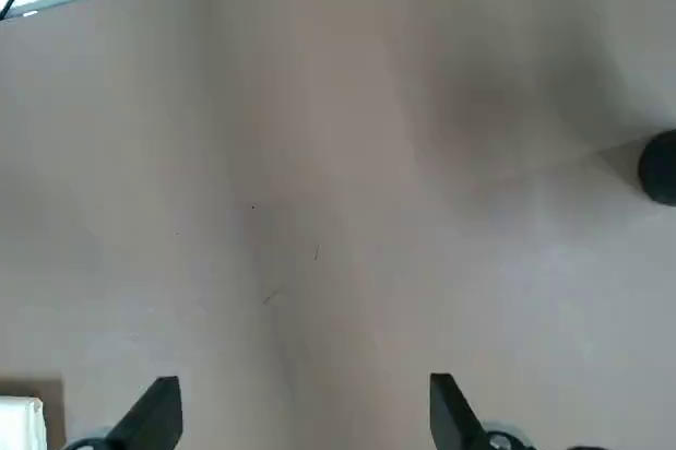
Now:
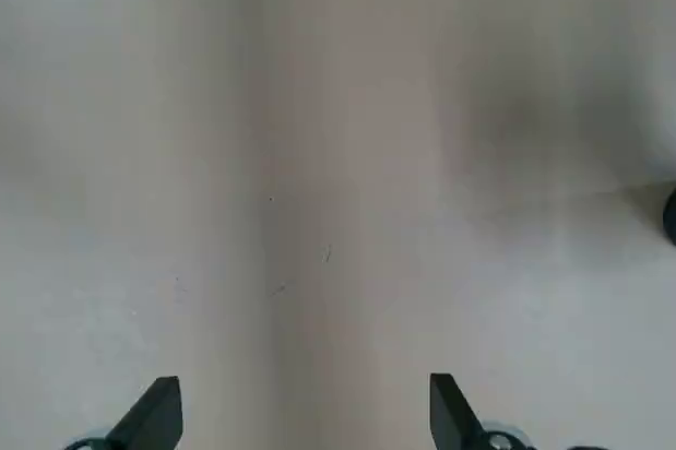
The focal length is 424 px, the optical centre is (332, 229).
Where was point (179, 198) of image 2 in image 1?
[165, 219]
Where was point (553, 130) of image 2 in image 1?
[518, 105]
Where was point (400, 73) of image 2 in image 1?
[361, 71]
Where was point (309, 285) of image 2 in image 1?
[301, 287]
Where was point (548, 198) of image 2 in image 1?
[523, 171]
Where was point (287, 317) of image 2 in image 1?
[284, 321]
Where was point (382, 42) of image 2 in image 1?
[340, 43]
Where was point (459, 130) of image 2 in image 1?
[426, 117]
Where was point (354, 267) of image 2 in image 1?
[342, 264]
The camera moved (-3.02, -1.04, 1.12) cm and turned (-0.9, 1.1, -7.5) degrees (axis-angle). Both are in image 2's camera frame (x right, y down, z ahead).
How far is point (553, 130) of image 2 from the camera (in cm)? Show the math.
Match in image 1: (518, 105)
Lens distortion: small
With the camera's turn undone = (518, 105) rotated by (0.9, -1.1, 7.5) degrees = (524, 124)
Disparity in x = 524 - 553 = -29 px
Pixels from centre = 524 - 332 = 192 px
Depth = (focal length · move right - pixels from centre · move ahead) / disparity = (424 · (-3.02) - 192 · 1.12) / (-29) = (-1280.48 - 215.04) / (-29) = -1495.52 / (-29) = 51.6 cm
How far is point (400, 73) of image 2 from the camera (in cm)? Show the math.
Match in image 1: (361, 71)
Lens distortion: small
With the camera's turn undone = (361, 71) rotated by (0.9, -1.1, 7.5) degrees = (374, 68)
Disparity in x = 374 - 400 = -26 px
Pixels from centre = 374 - 332 = 42 px
Depth = (focal length · move right - pixels from centre · move ahead) / disparity = (424 · (-3.02) - 42 · 1.12) / (-26) = (-1280.48 - 47.04) / (-26) = -1327.52 / (-26) = 51.1 cm
